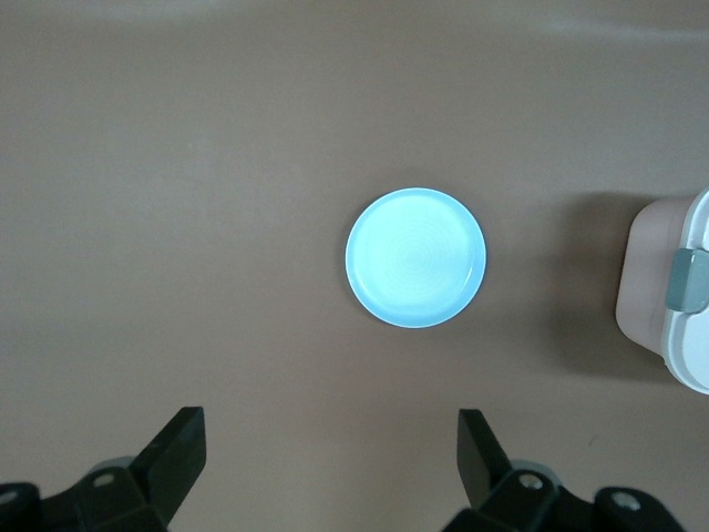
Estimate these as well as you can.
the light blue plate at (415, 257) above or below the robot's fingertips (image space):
above
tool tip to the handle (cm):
44.0
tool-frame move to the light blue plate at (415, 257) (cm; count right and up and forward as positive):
(8.8, 4.3, 42.5)
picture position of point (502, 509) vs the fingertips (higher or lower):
lower
